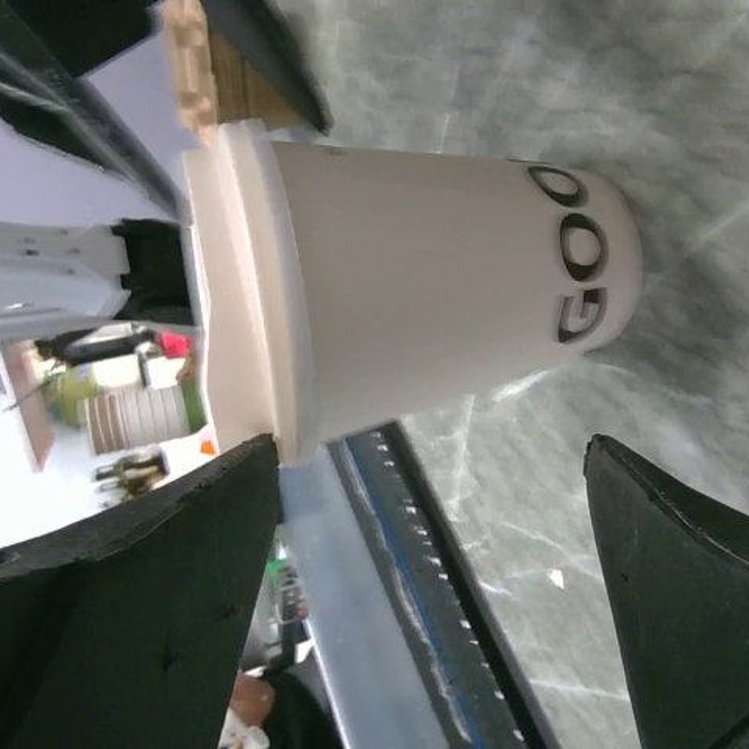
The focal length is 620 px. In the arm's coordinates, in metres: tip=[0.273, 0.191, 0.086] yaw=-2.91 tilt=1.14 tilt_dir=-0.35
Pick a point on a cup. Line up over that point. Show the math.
Cup: at (376, 284)
Going straight down, the gripper lands at: (669, 389)
Error right in the image ~ -0.003 m
Error up in the image ~ 0.041 m
Image right, in the arm's axes = (cos(yaw), sin(yaw)) = (cos(-2.91), sin(-2.91)) = (-0.973, -0.230)
Image up, in the arm's axes = (-sin(yaw), cos(yaw)) = (0.230, -0.973)
Move = error right * image right + error up * image up = -0.003 * (-0.973, -0.230) + 0.041 * (0.230, -0.973) = (0.012, -0.039) m
Goal = tip + move = (0.273, 0.191) + (0.012, -0.039) = (0.285, 0.152) m
Length of the move = sqrt(0.012**2 + (-0.039)**2) = 0.041 m
Already lined up (within 0.02 m)? 0.041 >= 0.02, so no
